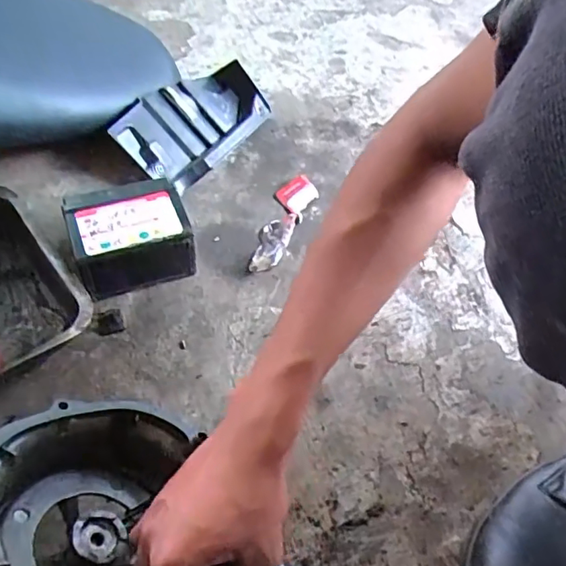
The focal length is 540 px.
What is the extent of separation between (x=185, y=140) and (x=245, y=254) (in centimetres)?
17.8

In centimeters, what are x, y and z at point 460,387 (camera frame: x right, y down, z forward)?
(16.7, 9.8, 50.6)

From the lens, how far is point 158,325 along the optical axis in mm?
520

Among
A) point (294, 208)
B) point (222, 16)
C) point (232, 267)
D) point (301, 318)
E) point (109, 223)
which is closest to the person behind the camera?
point (301, 318)

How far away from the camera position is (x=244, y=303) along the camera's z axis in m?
0.545

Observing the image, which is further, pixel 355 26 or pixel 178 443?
pixel 355 26

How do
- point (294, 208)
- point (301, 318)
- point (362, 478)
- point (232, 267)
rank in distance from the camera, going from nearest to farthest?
point (301, 318), point (362, 478), point (232, 267), point (294, 208)

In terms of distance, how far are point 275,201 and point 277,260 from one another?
96 millimetres

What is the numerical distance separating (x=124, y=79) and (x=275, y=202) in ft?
1.428

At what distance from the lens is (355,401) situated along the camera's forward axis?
0.492 meters

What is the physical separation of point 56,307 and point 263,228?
23.1 cm

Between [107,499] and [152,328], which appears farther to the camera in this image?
[152,328]

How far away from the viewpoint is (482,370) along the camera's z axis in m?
0.518

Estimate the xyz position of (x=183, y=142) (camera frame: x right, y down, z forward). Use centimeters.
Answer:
(-12.1, -17.1, 65.5)

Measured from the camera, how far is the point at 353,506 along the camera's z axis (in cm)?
43.6

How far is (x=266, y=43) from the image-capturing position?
0.839 metres

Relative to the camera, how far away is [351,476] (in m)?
0.451

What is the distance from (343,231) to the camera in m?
0.341

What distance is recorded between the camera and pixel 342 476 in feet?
1.477

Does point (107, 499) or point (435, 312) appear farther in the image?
point (435, 312)

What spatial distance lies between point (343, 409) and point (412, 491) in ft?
0.290

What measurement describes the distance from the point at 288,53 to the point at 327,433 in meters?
0.597

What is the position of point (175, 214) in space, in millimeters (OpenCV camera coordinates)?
(-103, -66, 516)
